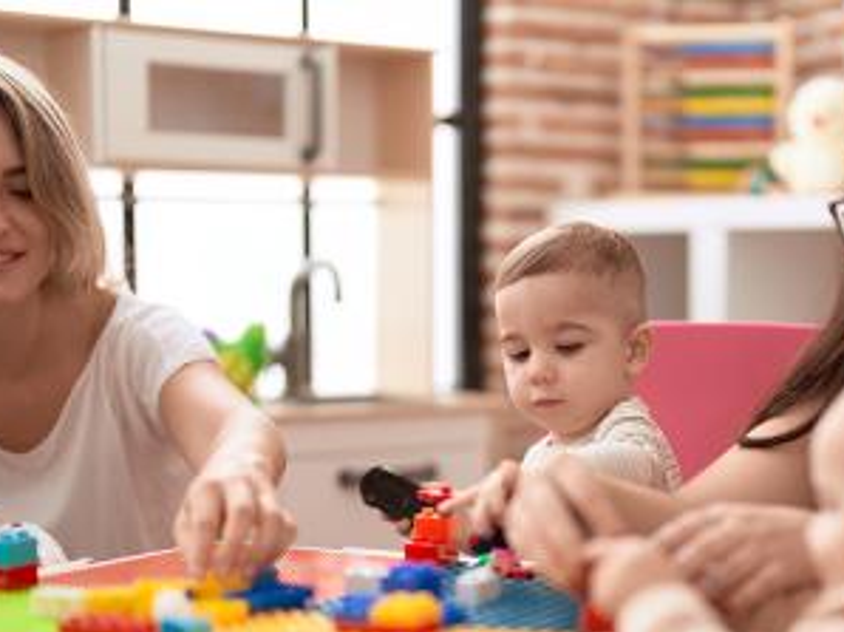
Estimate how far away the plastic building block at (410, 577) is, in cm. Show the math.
Opposite edges: (381, 579), (449, 583)
Actual size ≈ 5.6 cm
Apparent size = sqrt((449 - 381)^2 + (583 - 579)^2) = 68 px
Focal length ≈ 1710 px
Depth = focal length * actual size / apparent size = 1710 * 5.6 / 68 = 140.8 cm
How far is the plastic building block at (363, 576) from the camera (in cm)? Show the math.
Opposite edges: (343, 575), (387, 575)
Actual size ≈ 3.6 cm
Apparent size = 387 - 343 = 44 px
Depth = focal length * actual size / apparent size = 1710 * 3.6 / 44 = 139.9 cm
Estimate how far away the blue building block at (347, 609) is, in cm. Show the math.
Opposite edges: (322, 608), (372, 608)
Actual size ≈ 3.8 cm
Apparent size = 372 - 322 = 50 px
Depth = focal length * actual size / apparent size = 1710 * 3.8 / 50 = 130.0 cm
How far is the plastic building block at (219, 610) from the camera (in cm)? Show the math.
Opposite edges: (198, 613), (249, 607)
Actual size ≈ 3.9 cm
Apparent size = sqrt((249 - 198)^2 + (613 - 607)^2) = 51 px
Depth = focal length * actual size / apparent size = 1710 * 3.9 / 51 = 130.8 cm
